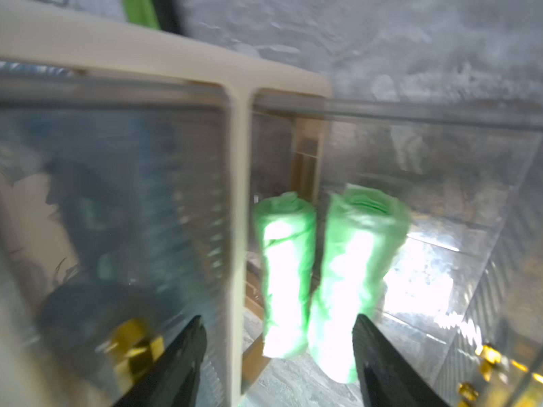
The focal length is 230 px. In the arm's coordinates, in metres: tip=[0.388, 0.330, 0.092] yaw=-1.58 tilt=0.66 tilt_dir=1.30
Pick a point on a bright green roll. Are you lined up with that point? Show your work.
Bright green roll: pixel (283, 215)
Spot straight below the gripper: (326, 279)
Gap right in the image ≈ -0.028 m
Gap up in the image ≈ 0.031 m
Image right, in the arm's axes = (cos(yaw), sin(yaw)) = (cos(-1.58), sin(-1.58)) = (-0.009, -1.000)
Image up, in the arm's axes = (-sin(yaw), cos(yaw)) = (1.000, -0.009)
Move = gap right × image right + gap up × image up = -0.028 × (-0.009, -1.000) + 0.031 × (1.000, -0.009) = (0.031, 0.028) m
Goal = tip + move = (0.388, 0.330) + (0.031, 0.028) = (0.419, 0.358) m
Length of the move = √(0.031² + 0.028²) = 0.042 m
Lined up (within 0.02 m)? 0.042 ≥ 0.02, so no
